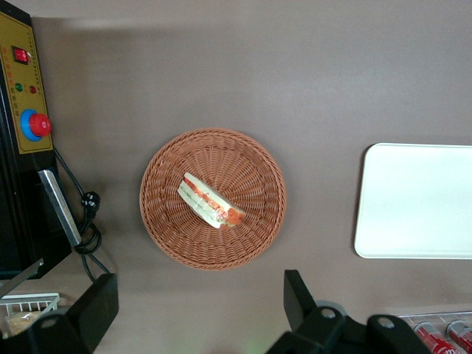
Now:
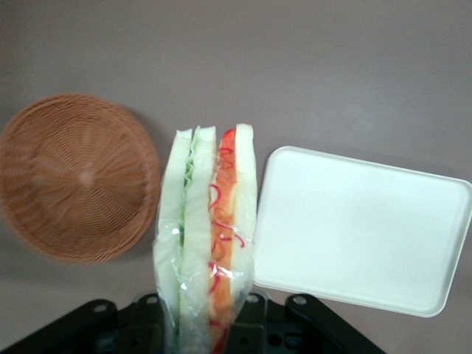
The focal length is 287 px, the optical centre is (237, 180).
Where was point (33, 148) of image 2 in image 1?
[165, 178]
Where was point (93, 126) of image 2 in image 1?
[215, 151]
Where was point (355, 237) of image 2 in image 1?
[437, 207]
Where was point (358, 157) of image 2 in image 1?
[435, 143]
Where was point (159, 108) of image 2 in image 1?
[268, 127]
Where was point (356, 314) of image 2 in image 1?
[442, 267]
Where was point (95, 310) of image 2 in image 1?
on the gripper
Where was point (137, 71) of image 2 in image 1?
[245, 98]
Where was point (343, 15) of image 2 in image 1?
[415, 25]
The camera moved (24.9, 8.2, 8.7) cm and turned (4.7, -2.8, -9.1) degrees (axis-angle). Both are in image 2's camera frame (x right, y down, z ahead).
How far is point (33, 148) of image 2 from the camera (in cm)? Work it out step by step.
Same point in image 1: (165, 178)
Lens distortion: small
Corrected for the turn = (165, 178) rotated by (-4.7, 2.8, 9.1) degrees = (179, 191)
Shift in x = 179 - 33 = 146 px
Pixels from centre = 179 - 237 = -58 px
Depth = (focal length * move right - pixels from centre * move ahead) / shift = (287 * 24.9 - (-58) * 8.7) / 146 = (7146.3 - (-504.6)) / 146 = 7650.9 / 146 = 52.4 cm
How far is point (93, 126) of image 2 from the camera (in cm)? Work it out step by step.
Same point in image 1: (215, 151)
Lens distortion: small
Corrected for the turn = (215, 151) rotated by (-4.7, 2.8, 9.1) degrees = (232, 173)
Shift in x = 232 - 93 = 139 px
Pixels from centre = 232 - 237 = -5 px
Depth = (focal length * move right - pixels from centre * move ahead) / shift = (287 * 24.9 - (-5) * 8.7) / 139 = (7146.3 - (-43.5)) / 139 = 7189.8 / 139 = 51.7 cm
